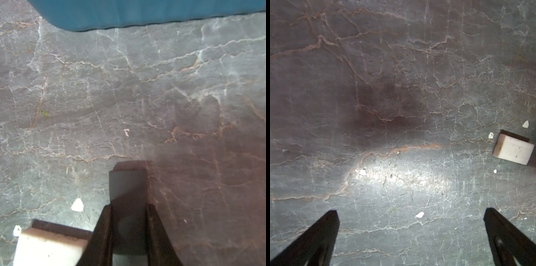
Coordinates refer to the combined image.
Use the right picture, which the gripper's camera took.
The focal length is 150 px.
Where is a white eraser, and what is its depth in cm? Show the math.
Position in the image: (512, 150)
Endpoints: (509, 160), (517, 139)
Apparent span = √((517 − 509)² + (160 − 139)²) = 22 px
Real span ≈ 2.4 cm
Depth = focal length × real span / apparent span = 150 × 2.4 / 22 = 16.4 cm
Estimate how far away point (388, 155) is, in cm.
14.7
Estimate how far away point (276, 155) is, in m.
0.124
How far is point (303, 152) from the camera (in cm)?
12.8
